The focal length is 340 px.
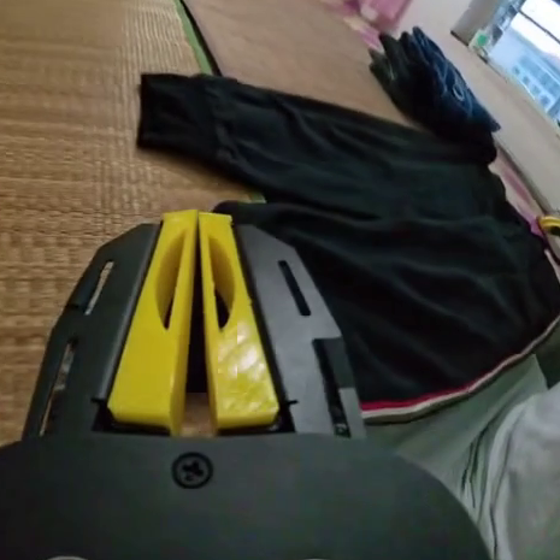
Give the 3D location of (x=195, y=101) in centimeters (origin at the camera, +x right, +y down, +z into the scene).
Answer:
(-9.0, -19.8, 33.5)

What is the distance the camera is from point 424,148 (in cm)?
69.9

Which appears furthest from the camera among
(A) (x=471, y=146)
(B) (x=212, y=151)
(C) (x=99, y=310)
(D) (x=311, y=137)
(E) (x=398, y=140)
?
(A) (x=471, y=146)

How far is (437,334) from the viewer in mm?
407

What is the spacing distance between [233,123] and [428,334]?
1.099ft

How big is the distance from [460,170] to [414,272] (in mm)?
506

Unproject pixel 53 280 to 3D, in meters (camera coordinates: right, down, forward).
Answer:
(-0.148, 0.006, 0.193)

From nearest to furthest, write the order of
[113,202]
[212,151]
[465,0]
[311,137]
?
1. [113,202]
2. [212,151]
3. [311,137]
4. [465,0]

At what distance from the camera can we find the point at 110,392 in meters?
0.065

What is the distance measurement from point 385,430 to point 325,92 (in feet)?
1.964

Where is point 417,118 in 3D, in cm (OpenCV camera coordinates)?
(38.8, -40.7, 82.0)

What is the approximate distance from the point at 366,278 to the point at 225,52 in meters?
0.453

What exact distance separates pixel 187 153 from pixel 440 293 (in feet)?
1.183

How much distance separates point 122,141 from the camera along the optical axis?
0.278m

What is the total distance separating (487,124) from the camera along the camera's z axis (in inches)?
33.82

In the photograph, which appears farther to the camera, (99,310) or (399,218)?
(399,218)

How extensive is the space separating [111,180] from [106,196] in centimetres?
2.0

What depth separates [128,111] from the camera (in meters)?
0.301

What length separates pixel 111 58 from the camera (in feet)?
1.078

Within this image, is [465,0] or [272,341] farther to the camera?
[465,0]

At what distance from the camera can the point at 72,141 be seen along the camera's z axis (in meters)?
0.248

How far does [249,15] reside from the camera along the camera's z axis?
2.320 feet

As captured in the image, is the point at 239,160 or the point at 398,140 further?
the point at 398,140
